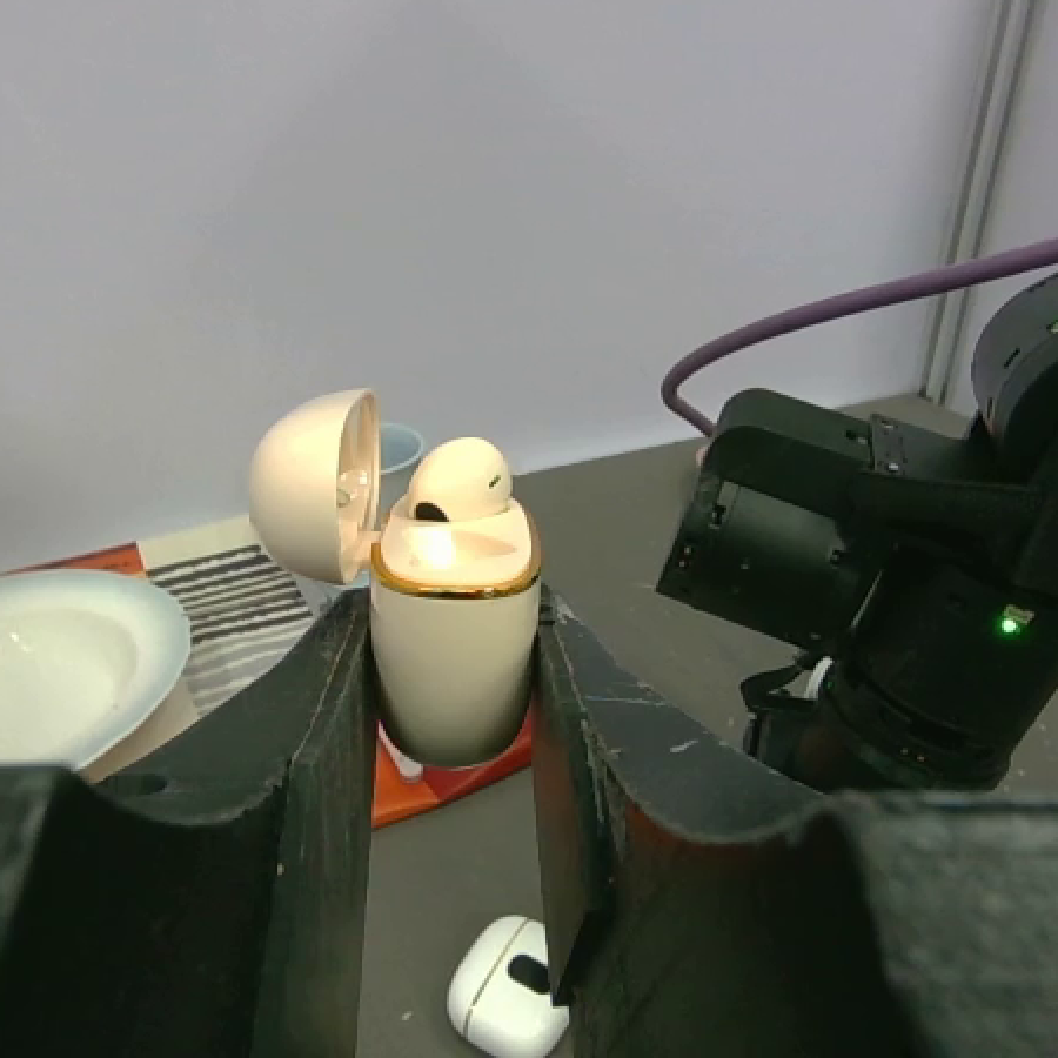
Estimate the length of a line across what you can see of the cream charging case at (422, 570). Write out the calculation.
Physical size ~ 5.0 cm
Edge pixels: (311, 402), (520, 720)
Size in pixels = sqrt((520 - 311)**2 + (720 - 402)**2) = 381 px
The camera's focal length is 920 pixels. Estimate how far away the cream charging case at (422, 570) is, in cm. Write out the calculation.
Distance from the camera = focal length * physical size / size in pixels = 920 * 5.0 / 381 = 12.1 cm
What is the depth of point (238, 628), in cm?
58.3
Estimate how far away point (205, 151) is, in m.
0.618
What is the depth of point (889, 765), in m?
0.266
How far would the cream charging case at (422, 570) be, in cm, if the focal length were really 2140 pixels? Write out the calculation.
Distance from the camera = focal length * physical size / size in pixels = 2140 * 5.0 / 381 = 28.1 cm
